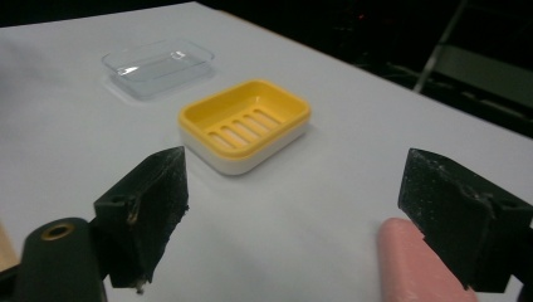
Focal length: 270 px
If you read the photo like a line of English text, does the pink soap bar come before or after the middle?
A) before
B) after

B

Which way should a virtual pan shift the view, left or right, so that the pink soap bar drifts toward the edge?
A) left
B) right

A

